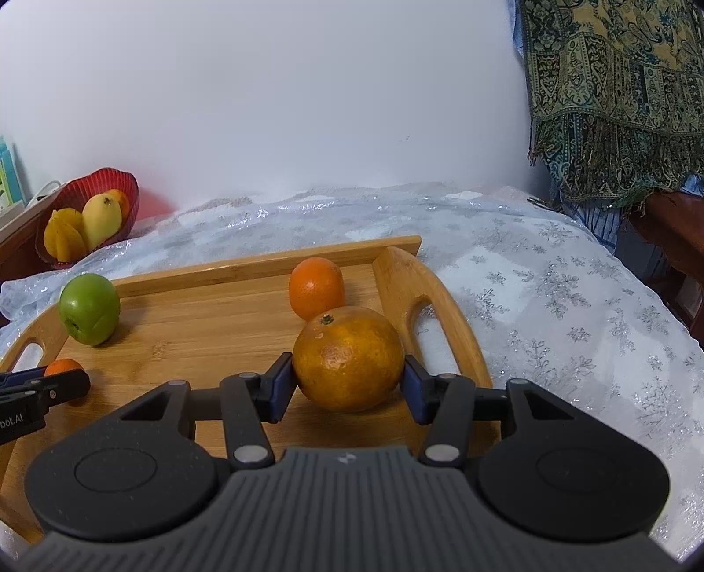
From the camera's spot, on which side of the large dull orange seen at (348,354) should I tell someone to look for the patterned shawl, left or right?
Right

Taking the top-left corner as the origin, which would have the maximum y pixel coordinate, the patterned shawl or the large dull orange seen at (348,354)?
The large dull orange

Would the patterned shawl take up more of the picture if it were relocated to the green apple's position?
Yes

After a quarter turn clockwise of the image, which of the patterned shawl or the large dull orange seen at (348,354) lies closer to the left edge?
The large dull orange

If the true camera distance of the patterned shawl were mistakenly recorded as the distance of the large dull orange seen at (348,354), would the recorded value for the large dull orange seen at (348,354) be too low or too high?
Too high

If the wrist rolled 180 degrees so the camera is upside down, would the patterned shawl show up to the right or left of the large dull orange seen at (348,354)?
Left

